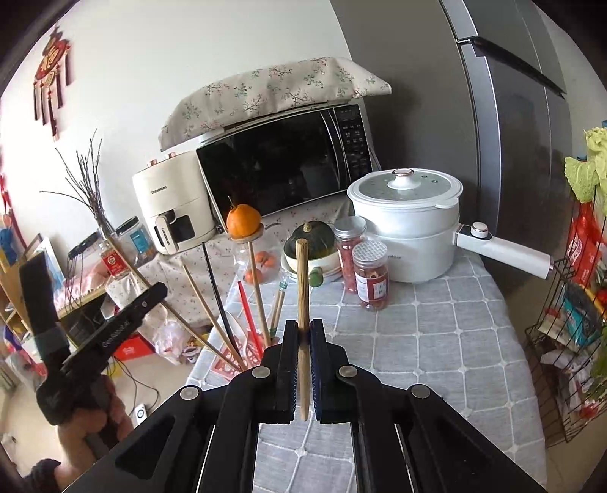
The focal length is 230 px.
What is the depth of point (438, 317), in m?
0.352
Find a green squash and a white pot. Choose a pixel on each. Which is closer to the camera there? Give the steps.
Green squash: pixel (319, 235), depth ≈ 49.1 cm
White pot: pixel (409, 208), depth ≈ 32.9 cm
Depths: 32.9 < 49.1
Answer: white pot
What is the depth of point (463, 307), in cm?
34.5
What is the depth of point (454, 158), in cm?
47.2
